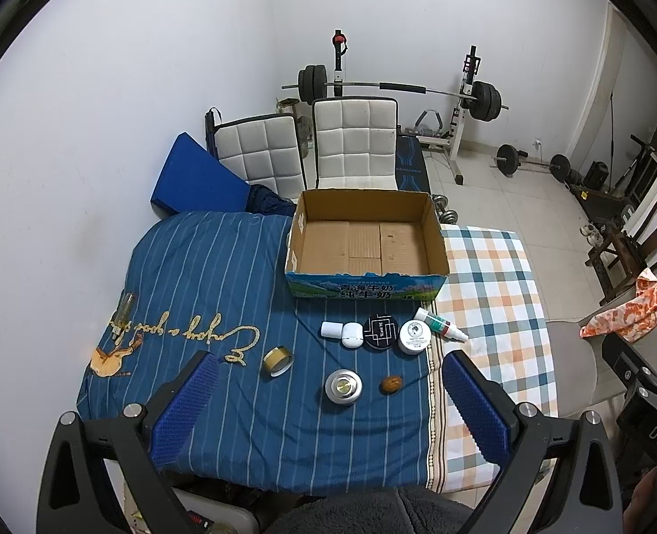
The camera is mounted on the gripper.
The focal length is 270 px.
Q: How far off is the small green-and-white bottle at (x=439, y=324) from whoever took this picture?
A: 51.2 centimetres
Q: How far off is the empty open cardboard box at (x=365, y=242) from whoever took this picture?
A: 64.9 centimetres
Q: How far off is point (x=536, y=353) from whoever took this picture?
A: 46.9 centimetres
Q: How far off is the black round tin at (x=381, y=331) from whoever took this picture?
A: 51.9 centimetres
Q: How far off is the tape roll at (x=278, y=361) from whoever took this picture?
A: 48.1 centimetres
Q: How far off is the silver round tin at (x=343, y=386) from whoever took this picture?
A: 44.5 centimetres
